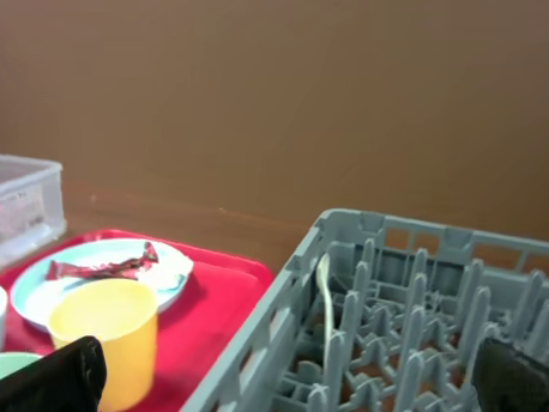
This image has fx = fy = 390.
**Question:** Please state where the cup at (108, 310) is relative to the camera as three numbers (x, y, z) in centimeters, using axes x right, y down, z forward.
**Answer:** (-14.9, 7.9, 31.8)

